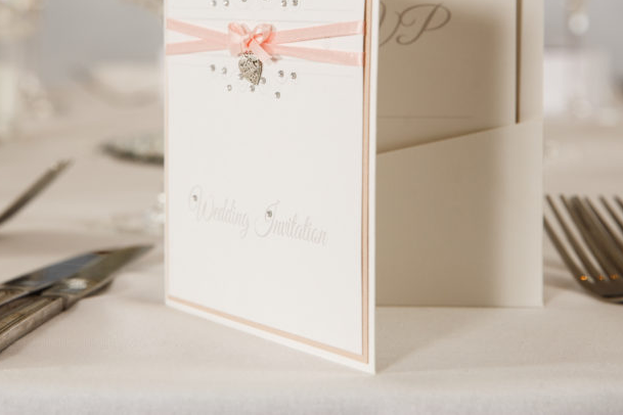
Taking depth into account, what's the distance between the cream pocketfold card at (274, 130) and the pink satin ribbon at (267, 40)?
The distance is about 3.9 cm.

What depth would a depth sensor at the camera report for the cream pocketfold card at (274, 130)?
It's roughly 67.6 cm from the lens.

